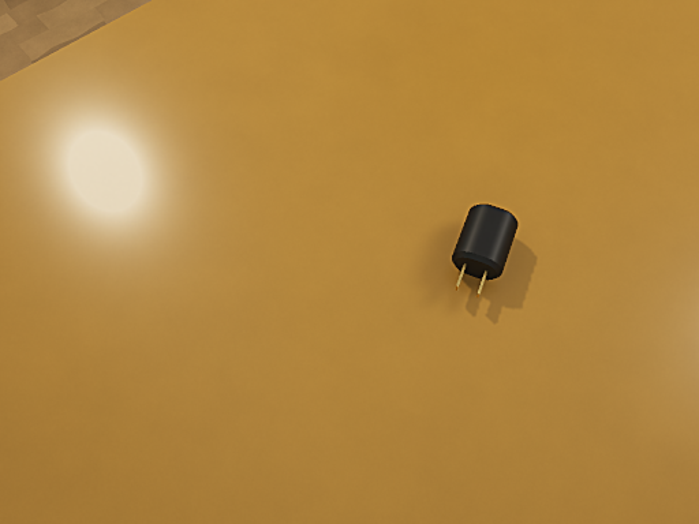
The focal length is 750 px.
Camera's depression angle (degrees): 64 degrees
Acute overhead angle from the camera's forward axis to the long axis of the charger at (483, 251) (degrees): 21 degrees
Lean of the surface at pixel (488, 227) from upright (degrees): 88 degrees
